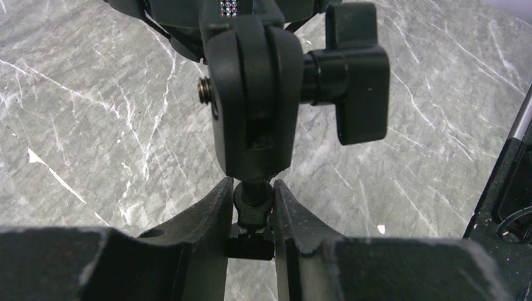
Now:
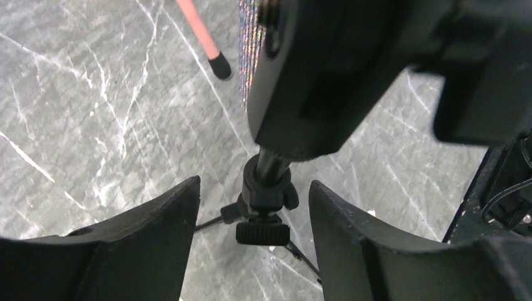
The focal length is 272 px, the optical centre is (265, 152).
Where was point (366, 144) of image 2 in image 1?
[373, 161]
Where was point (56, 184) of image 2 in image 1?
[88, 205]
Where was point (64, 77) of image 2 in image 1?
[96, 110]
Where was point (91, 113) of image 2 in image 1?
[119, 140]
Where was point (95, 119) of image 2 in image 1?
[121, 146]
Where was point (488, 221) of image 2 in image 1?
[503, 234]
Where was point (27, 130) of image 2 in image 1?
[64, 158]
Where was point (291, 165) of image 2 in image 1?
[301, 184]
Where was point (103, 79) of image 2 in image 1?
[129, 111]
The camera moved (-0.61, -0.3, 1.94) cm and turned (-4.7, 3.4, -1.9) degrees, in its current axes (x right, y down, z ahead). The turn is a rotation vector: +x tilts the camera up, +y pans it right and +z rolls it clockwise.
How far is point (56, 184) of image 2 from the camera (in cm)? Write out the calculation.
Match in image 1: (88, 205)
Lens distortion: small
With the camera's turn undone = (88, 205) rotated by (4.7, -3.4, 1.9) degrees = (65, 178)
Disparity in x = 65 - 56 = 9 px, too small to triangulate
Estimated depth ≈ 25.1 cm
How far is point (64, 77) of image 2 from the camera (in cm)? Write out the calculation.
Match in image 1: (96, 110)
Lens distortion: small
With the camera's turn undone = (96, 110) rotated by (4.7, -3.4, 1.9) degrees = (71, 78)
Disparity in x = 71 - 64 = 7 px, too small to triangulate
Estimated depth ≈ 28.7 cm
